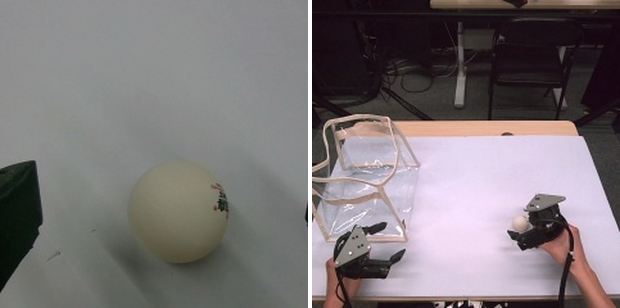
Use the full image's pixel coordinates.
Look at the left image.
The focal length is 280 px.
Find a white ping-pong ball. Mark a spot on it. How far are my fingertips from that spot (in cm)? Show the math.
Where the fingertips would meet: at (171, 169), depth ≈ 11.2 cm
White ping-pong ball: at (180, 212), depth ≈ 9.6 cm
Ahead = object depth - fingertip depth = 9.6 - 11.2 = -1.6 cm
Right of the fingertips ≈ 0.2 cm
Down from the fingertips ≈ 1.4 cm
Total distance = √(ahead² + right² + down²) = √((-1.6)² + 0.2² + 1.4²) = 2.1 cm
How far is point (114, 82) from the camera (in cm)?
16.3
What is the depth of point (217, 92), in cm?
16.3
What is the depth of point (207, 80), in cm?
16.8
